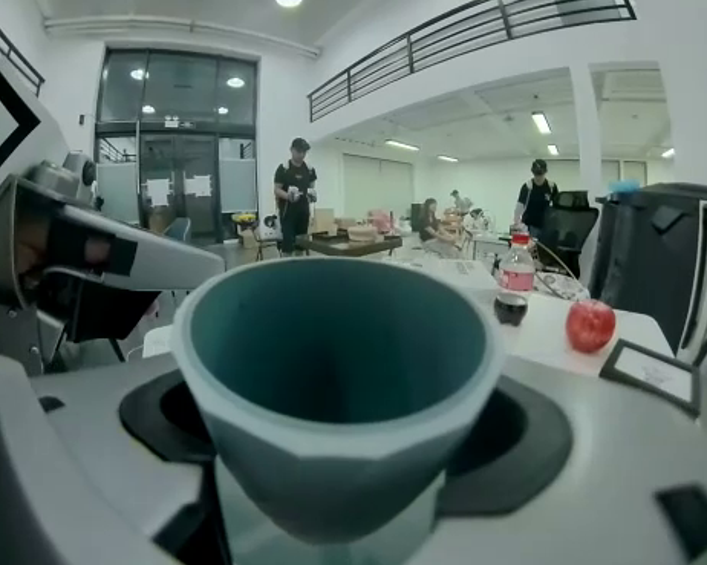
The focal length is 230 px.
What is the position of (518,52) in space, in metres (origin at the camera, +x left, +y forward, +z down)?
(-1.875, 1.463, -2.315)

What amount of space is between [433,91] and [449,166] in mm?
4035

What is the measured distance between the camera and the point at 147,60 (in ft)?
7.65

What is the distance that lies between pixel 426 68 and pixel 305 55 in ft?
13.01

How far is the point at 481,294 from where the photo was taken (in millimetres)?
443

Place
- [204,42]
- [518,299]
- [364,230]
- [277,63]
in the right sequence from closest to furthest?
1. [518,299]
2. [364,230]
3. [204,42]
4. [277,63]

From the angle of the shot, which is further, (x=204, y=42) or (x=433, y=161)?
(x=433, y=161)

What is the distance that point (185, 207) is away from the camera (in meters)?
4.08

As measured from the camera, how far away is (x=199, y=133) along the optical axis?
12.139ft

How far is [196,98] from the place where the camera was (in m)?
3.34

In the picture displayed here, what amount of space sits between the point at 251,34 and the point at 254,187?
143.74 inches

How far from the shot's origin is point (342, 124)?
3.90 meters

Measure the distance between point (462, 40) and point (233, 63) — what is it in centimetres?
496.6

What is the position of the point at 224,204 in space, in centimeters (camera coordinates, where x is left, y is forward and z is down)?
(297.4, 463.2, -171.8)

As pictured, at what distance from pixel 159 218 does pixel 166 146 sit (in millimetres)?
1549

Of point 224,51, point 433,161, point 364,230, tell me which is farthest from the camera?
point 433,161

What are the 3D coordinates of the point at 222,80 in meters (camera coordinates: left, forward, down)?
(2.935, 3.501, -4.460)

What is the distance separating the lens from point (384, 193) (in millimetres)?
6739

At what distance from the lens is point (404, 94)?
2.69 meters

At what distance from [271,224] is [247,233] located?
66.42 inches

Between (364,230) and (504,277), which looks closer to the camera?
(504,277)

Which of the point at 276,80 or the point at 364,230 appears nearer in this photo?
the point at 364,230

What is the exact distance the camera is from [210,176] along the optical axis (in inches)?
165.15
